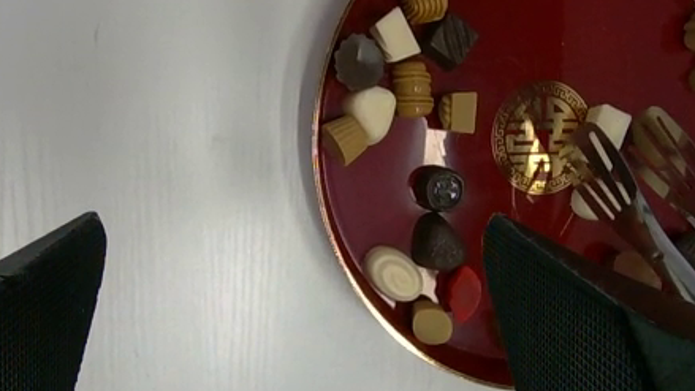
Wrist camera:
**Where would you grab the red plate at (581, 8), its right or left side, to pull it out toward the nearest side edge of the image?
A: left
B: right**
B

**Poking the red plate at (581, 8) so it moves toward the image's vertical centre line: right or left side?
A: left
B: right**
B

